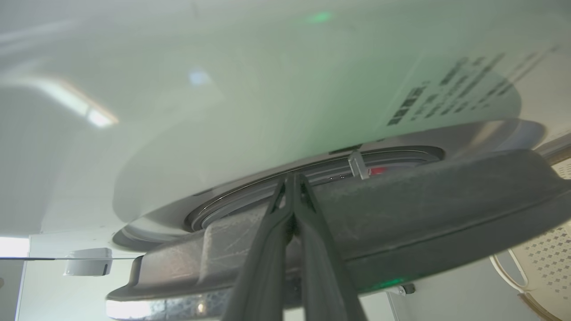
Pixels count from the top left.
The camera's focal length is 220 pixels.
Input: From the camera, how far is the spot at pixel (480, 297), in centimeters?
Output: 54 centimeters
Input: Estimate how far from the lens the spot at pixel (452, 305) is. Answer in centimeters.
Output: 64 centimeters
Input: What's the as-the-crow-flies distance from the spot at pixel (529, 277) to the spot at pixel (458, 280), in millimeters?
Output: 318 millimeters
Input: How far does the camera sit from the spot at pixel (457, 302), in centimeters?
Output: 62 centimeters
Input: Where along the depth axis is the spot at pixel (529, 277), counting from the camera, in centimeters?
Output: 34 centimeters
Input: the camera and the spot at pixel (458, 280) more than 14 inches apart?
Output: yes
